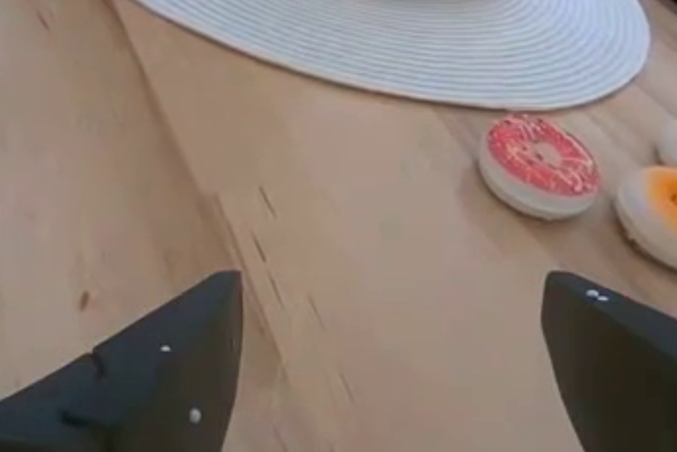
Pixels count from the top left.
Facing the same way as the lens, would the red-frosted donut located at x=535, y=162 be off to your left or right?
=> Right
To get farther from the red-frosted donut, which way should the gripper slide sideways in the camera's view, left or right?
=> Left
